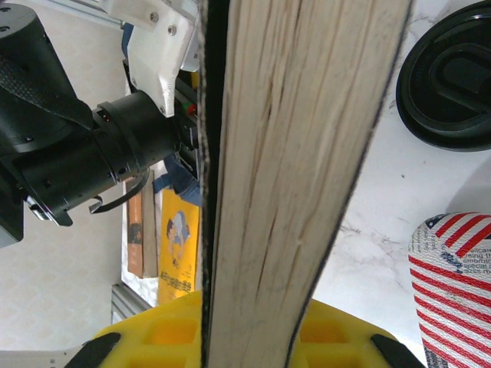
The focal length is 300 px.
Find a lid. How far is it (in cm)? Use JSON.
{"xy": [443, 83], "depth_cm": 18.4}
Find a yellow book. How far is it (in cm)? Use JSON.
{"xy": [179, 234], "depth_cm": 47.6}
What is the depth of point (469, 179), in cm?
18.9
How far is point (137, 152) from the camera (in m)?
0.223
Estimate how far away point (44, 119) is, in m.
0.169
